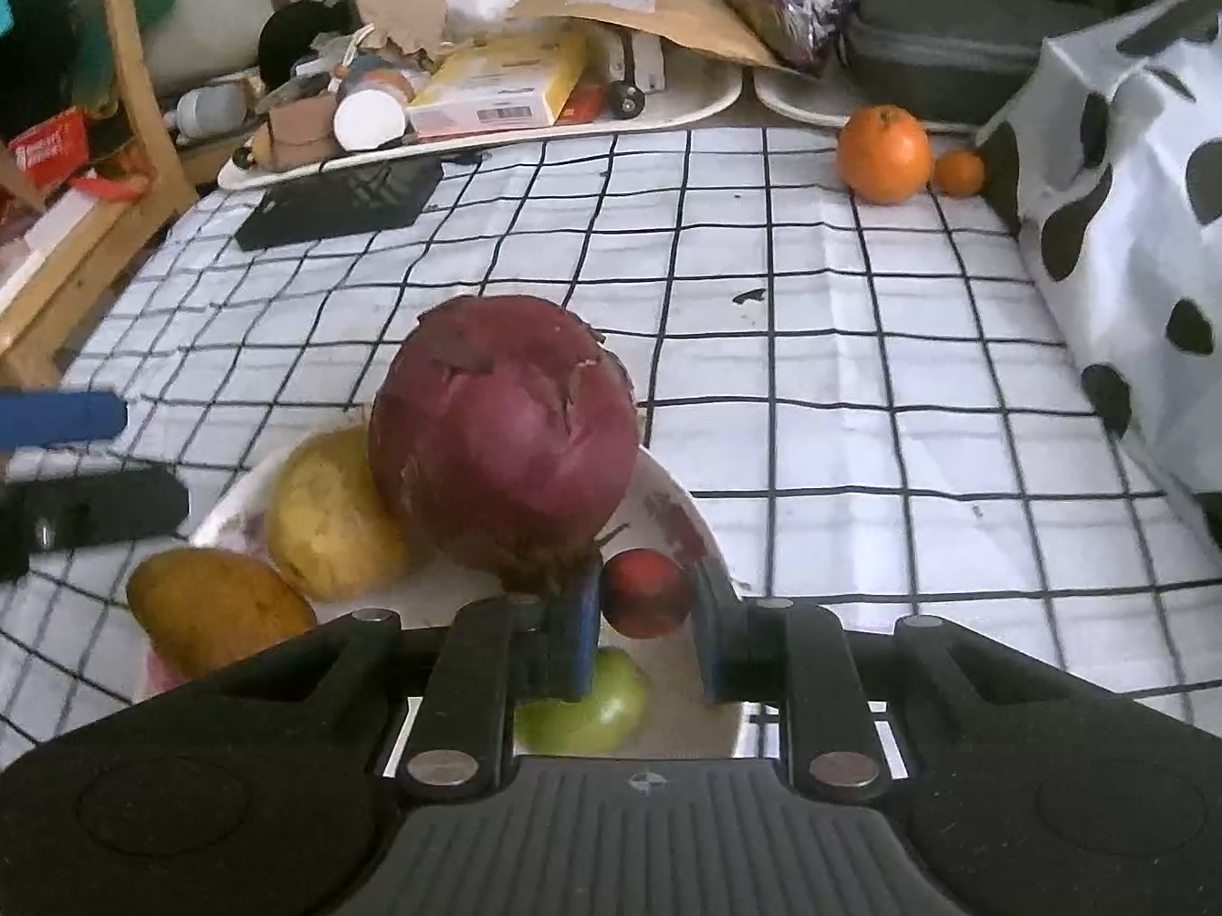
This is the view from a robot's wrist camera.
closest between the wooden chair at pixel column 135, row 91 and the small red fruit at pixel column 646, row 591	small red fruit
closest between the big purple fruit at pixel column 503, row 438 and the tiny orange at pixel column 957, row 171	big purple fruit
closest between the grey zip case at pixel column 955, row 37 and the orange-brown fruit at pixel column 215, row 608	orange-brown fruit
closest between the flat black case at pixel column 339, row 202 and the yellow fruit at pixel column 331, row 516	yellow fruit
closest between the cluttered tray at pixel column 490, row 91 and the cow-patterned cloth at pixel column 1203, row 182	cow-patterned cloth
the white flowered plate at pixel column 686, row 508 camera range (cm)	19.6
